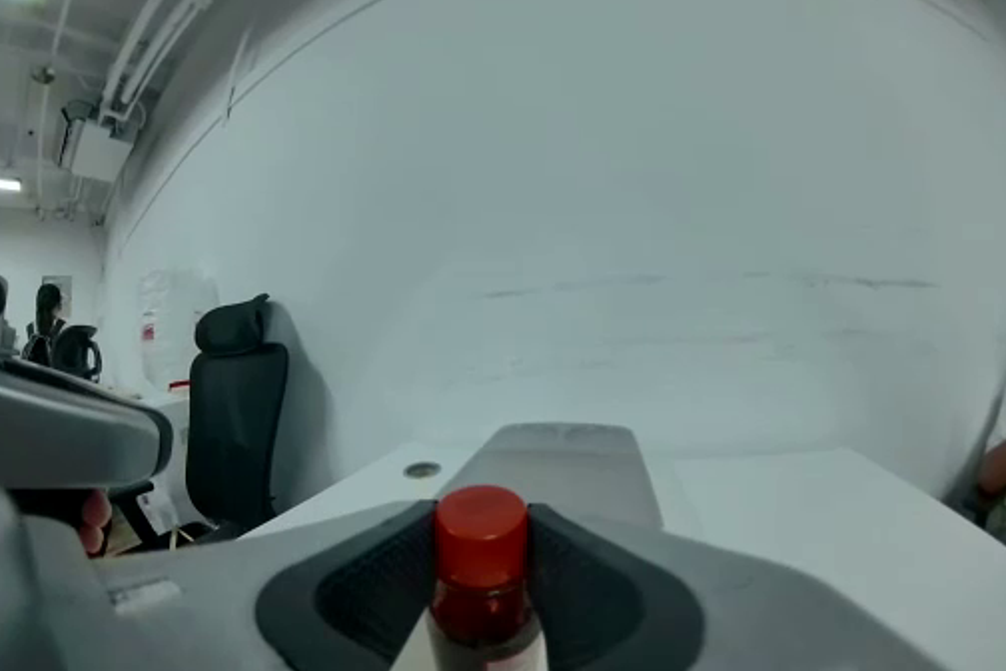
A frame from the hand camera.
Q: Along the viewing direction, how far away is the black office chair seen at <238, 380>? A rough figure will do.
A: It's 714mm away.
